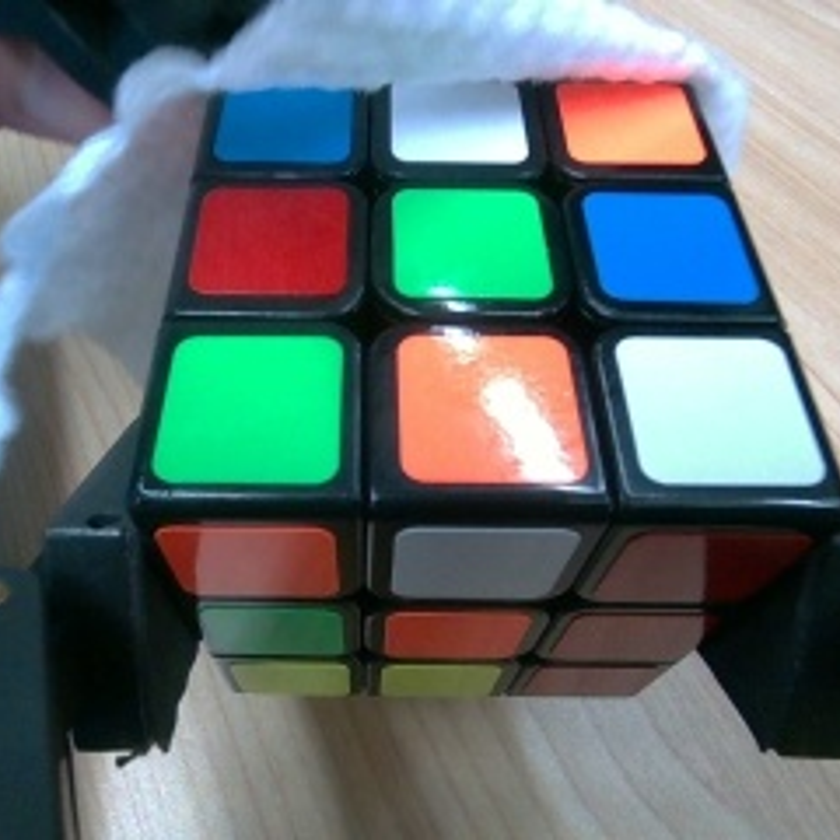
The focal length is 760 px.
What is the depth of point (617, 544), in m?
0.066
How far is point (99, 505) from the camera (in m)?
0.070
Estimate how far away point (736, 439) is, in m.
0.065
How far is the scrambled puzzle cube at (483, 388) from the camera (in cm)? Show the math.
Physical size: about 5.9 cm
Opposite edges: (148, 388), (803, 388)
Size in the image = 803 - 148 = 655 px
Distance = focal length * physical size / size in the image = 760 * 5.9 / 655 = 6.8 cm
